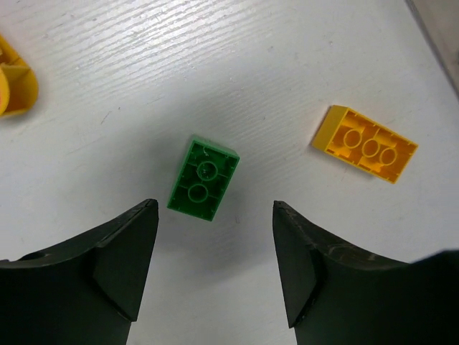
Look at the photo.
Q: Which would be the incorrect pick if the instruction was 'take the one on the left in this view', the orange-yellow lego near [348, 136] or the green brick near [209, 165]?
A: the orange-yellow lego
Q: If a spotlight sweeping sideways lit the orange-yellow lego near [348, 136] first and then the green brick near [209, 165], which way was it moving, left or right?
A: left
